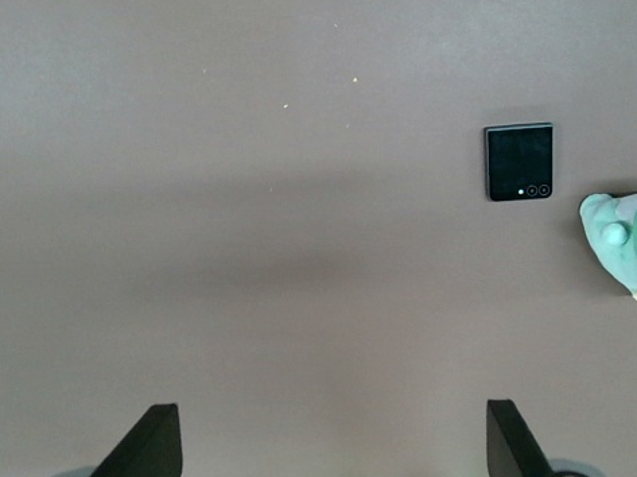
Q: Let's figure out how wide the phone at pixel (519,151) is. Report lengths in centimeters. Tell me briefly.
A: The true width of the phone at pixel (519,151) is 7.1 cm.
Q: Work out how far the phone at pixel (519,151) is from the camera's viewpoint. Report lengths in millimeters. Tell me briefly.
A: The phone at pixel (519,151) lies at roughly 572 mm from the camera.
